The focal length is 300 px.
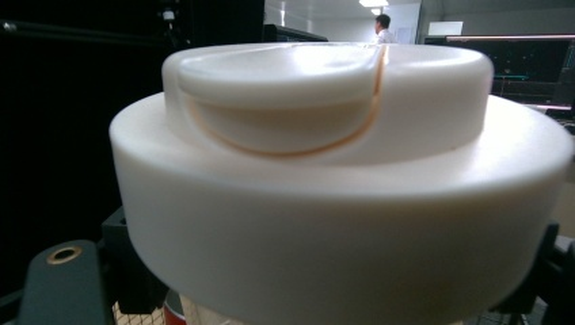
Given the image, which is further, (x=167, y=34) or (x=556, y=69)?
(x=556, y=69)

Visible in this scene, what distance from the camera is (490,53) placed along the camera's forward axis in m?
1.564

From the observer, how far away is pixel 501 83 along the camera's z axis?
155.9 centimetres

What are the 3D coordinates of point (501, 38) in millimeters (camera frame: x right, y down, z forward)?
(1118, -647, 1526)

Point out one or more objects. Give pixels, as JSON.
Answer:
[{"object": "cream lid", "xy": [339, 176]}]

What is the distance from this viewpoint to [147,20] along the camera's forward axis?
3.901ft

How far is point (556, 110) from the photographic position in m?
1.443

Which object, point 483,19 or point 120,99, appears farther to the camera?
point 483,19

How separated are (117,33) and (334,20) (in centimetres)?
269.7

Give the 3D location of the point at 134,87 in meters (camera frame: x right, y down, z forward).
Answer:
(-0.613, -0.302, 1.182)

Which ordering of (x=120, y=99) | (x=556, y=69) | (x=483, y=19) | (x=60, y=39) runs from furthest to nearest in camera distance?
(x=483, y=19) → (x=556, y=69) → (x=120, y=99) → (x=60, y=39)

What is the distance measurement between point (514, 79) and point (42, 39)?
80.04 inches

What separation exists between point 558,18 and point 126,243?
405.7 centimetres

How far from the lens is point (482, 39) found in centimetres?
157.4

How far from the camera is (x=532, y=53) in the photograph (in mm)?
1472

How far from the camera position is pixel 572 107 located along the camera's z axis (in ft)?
4.698

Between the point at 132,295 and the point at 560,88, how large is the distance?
198.8 centimetres

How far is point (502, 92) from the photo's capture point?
61.62 inches
